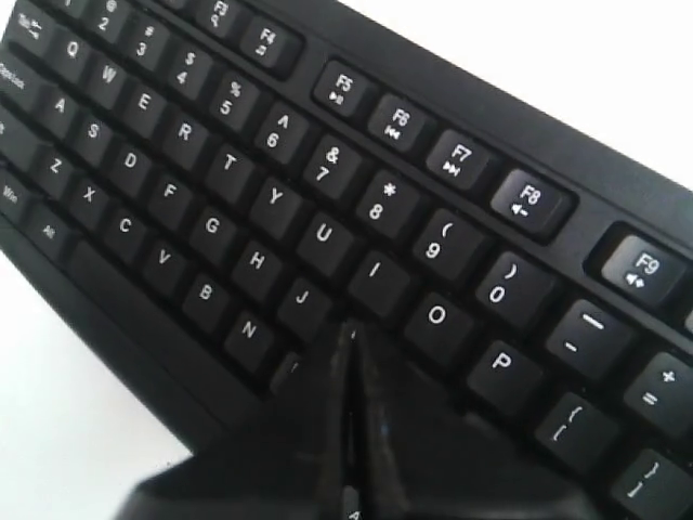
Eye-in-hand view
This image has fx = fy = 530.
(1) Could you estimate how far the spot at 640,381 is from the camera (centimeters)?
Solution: Depth: 11.8 centimeters.
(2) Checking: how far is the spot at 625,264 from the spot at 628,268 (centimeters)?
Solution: It comes to 0.1 centimeters.
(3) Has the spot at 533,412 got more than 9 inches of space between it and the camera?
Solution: no
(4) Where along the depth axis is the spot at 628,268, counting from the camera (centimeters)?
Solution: That's 11.9 centimeters.
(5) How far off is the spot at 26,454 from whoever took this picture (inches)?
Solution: Close to 8.8 inches.
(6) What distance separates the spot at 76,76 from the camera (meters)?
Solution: That's 0.186 meters.
